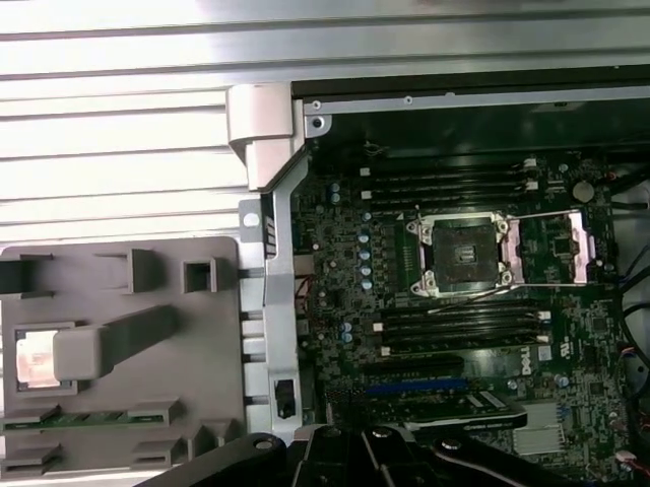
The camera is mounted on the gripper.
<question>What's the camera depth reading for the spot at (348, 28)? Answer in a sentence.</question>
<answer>The spot at (348, 28) lies at roughly 390 millimetres from the camera.</answer>
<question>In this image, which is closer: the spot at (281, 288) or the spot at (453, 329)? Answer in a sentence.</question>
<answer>Weighing the spot at (281, 288) against the spot at (453, 329) for camera distance, the nearer is the spot at (281, 288).</answer>
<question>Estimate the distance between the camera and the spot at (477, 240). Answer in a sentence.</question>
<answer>The range from the camera to the spot at (477, 240) is 363 millimetres.</answer>
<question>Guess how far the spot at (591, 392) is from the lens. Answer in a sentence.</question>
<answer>From the lens, the spot at (591, 392) is about 365 millimetres away.</answer>
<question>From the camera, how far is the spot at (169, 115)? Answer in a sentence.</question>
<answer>Relative to the camera, the spot at (169, 115) sits at a depth of 384 millimetres.</answer>
